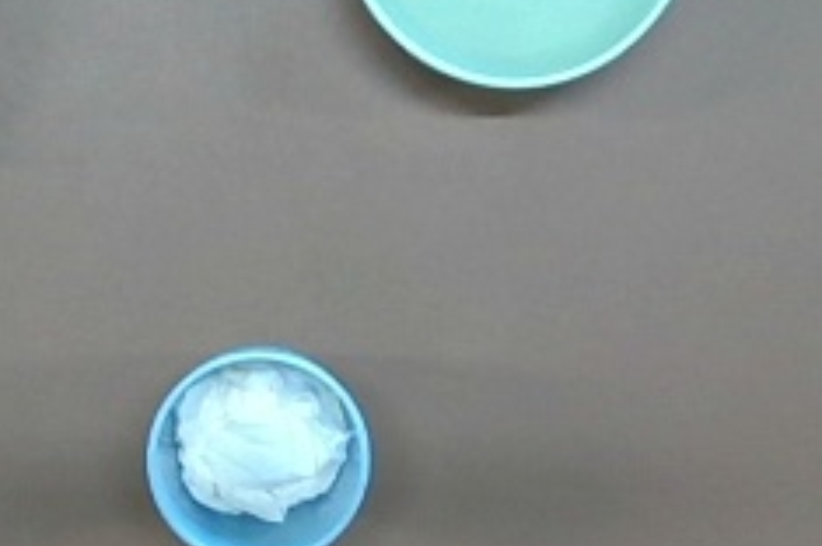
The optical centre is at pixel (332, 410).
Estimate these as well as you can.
Question: Express the location of the white tissue relative to the camera as a 3D vector in inches, with the axes being x forward, y right, z down.
Answer: [20.3, -1.0, 0.3]

